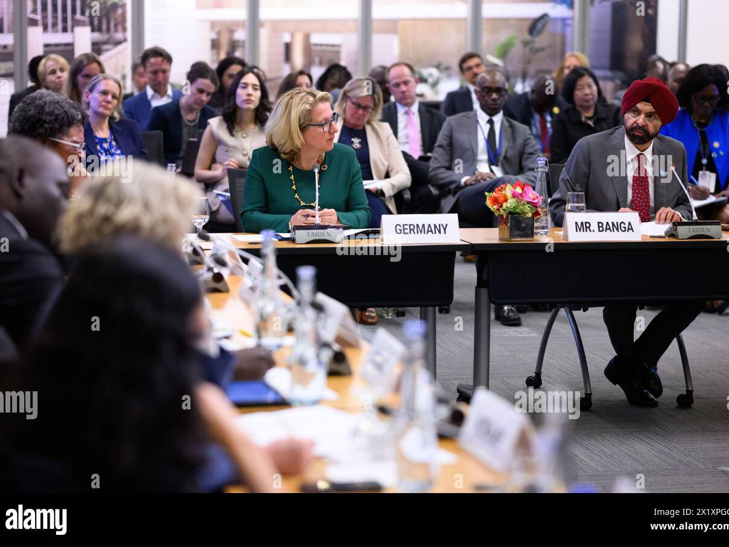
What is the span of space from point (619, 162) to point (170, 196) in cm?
546

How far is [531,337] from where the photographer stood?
35.6ft

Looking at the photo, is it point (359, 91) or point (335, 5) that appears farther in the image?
point (335, 5)

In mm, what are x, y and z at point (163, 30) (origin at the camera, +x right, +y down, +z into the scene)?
(-1894, -2284, 17676)

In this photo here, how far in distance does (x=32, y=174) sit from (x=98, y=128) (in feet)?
21.9

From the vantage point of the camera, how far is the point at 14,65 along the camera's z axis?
16992mm

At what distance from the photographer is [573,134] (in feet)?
42.8

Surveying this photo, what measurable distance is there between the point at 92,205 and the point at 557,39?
16.7 meters

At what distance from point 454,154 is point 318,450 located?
959 cm

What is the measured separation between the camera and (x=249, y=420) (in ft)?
10.7

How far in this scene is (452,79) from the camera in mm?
19076

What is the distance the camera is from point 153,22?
17.6m

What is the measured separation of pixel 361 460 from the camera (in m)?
2.94

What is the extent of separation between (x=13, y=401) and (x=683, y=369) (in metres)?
6.25

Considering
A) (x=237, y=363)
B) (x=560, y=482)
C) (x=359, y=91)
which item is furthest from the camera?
(x=359, y=91)

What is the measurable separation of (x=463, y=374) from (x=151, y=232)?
6271mm

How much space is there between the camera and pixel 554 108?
14.5m

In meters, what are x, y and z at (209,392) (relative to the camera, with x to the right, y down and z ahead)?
(-0.21, 0.16, 2.56)

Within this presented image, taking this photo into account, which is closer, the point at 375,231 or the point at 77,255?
the point at 77,255

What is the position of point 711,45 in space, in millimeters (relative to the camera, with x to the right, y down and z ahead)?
(3589, -2363, 19445)

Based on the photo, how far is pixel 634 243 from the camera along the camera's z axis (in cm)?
694
